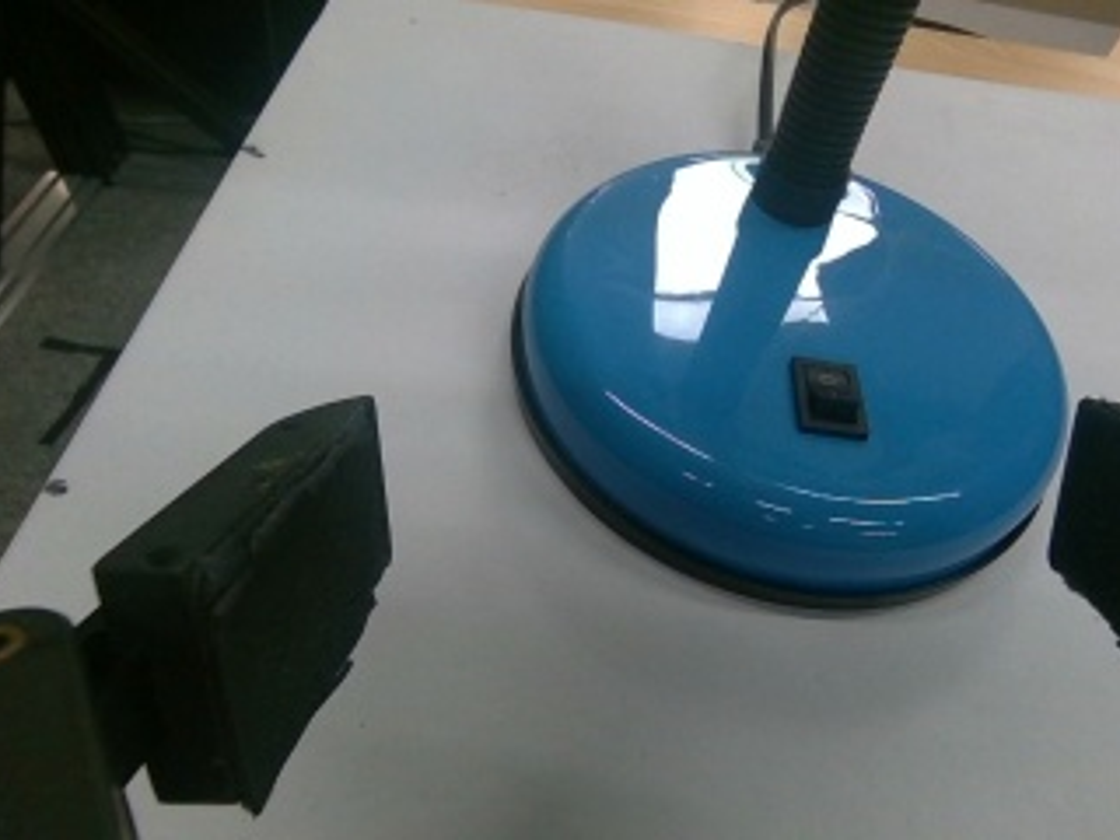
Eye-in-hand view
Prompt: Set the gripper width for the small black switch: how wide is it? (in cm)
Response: 1.5 cm, roughly.

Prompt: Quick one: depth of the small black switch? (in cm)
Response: Around 16.3 cm.

